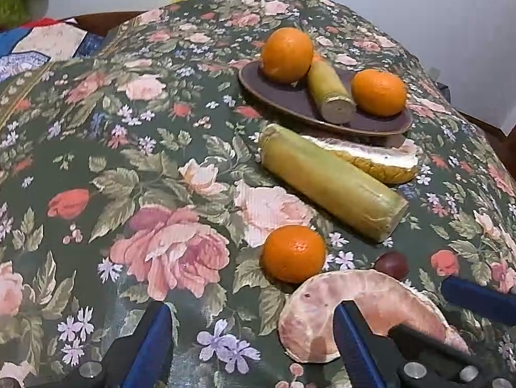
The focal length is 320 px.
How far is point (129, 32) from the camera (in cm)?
50.4
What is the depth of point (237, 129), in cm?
25.3
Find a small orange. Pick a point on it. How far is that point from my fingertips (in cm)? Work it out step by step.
Where the fingertips would meet: at (253, 308), depth ≈ 13.1 cm
Small orange: at (294, 253), depth ≈ 15.6 cm
Forward = object depth - fingertip depth = 15.6 - 13.1 = 2.5 cm
Right of the fingertips ≈ 2.0 cm
Down from the fingertips ≈ -2.1 cm
Straight-line distance = √(forward² + right² + down²) = √(2.5² + 2.0² + (-2.1)²) = 3.8 cm
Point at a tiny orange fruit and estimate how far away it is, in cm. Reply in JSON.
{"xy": [288, 49], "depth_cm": 29.2}
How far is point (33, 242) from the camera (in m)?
0.15
